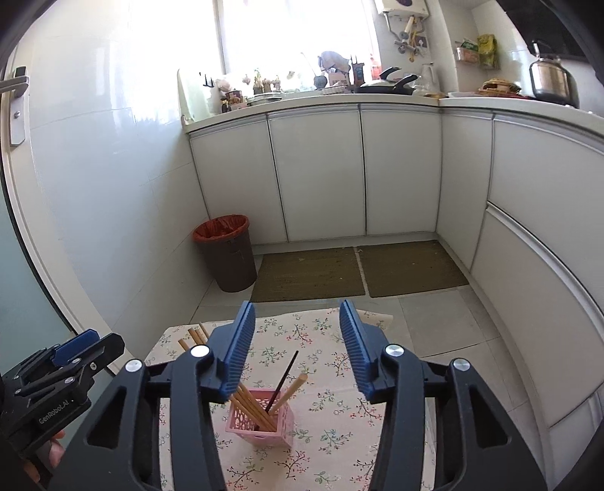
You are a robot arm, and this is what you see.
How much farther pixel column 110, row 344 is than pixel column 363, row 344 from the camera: 31 millimetres.
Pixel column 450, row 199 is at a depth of 906 millimetres.
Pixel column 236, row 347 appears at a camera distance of 88 millimetres.
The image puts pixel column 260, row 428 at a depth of 277 millimetres.
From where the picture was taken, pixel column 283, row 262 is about 1208 millimetres away.
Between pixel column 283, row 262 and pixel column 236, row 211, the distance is 355 millimetres.
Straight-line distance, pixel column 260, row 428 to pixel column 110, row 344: 270 millimetres.
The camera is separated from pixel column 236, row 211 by 1142 millimetres.
